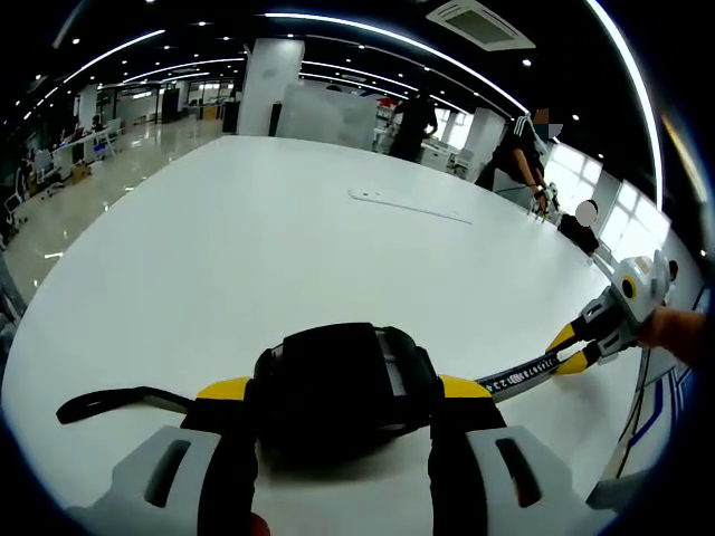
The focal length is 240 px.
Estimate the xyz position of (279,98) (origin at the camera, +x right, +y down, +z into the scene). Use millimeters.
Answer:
(-1443, -3427, 3605)

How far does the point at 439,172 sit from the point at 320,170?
2.460ft

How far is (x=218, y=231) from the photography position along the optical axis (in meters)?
0.265

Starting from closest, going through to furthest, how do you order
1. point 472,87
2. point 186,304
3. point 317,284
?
point 186,304
point 317,284
point 472,87

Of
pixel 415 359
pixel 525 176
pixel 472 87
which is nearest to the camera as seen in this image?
pixel 415 359

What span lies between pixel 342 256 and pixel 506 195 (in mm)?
1413

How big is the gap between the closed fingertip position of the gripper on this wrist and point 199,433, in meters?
0.084

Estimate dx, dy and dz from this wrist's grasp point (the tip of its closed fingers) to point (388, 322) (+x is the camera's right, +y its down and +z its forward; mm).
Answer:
(30, -10, 102)

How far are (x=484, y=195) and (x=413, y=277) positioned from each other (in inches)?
36.41

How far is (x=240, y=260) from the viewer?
23.6 centimetres

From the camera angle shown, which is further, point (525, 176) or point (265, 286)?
point (525, 176)

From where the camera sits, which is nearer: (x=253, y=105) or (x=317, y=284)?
(x=317, y=284)

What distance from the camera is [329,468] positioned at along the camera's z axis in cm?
10.7

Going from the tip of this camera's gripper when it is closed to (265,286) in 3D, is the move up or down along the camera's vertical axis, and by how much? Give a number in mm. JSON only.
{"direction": "up", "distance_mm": 44}

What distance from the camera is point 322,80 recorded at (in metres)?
4.638

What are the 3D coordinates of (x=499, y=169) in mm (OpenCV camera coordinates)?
(922, -638, 1163)

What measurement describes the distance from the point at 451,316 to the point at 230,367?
8.79 inches

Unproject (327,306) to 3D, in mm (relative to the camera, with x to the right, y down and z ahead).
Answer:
(-23, 33, 217)

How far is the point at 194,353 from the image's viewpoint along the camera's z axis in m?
0.143

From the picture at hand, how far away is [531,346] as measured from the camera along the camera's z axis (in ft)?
0.757

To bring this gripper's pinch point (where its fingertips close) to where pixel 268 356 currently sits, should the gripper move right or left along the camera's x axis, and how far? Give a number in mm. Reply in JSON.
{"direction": "left", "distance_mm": 37}

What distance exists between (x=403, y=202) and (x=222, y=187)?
1.225 feet

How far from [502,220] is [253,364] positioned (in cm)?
83.3

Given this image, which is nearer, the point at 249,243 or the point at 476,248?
the point at 249,243

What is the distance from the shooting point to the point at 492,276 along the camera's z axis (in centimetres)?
34.2

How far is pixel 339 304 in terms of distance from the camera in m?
0.222

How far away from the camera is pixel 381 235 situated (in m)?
0.349
